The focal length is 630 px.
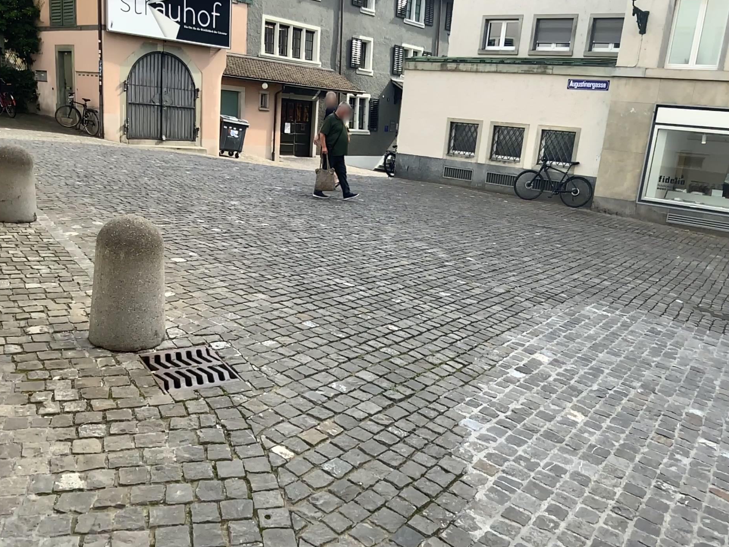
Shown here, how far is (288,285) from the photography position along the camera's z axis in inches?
196

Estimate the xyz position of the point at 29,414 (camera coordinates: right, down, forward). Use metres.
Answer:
(-1.37, 0.58, 2.55)

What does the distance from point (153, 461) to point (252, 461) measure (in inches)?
14.6

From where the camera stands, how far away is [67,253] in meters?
4.91

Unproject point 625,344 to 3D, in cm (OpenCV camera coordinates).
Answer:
(207, 56, 500)

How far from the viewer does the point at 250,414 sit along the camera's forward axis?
2.80 metres

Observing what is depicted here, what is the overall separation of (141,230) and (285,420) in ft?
4.27

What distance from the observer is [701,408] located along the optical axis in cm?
393

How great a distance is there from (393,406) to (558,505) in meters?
0.92

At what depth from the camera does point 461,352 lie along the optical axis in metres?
4.09

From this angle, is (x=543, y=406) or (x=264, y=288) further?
(x=264, y=288)

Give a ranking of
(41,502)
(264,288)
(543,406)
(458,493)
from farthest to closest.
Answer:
(264,288)
(543,406)
(458,493)
(41,502)

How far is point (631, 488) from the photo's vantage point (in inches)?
109

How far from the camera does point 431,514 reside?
231 centimetres

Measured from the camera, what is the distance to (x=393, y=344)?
405cm

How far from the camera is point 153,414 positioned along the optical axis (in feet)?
8.79

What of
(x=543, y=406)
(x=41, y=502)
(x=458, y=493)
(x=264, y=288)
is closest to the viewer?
(x=41, y=502)

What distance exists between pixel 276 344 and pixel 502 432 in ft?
4.61

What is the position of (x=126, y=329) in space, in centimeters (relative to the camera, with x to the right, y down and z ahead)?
(-127, 30, 333)

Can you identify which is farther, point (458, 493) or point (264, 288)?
point (264, 288)

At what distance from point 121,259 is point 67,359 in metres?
0.56

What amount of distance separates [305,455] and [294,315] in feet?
6.01
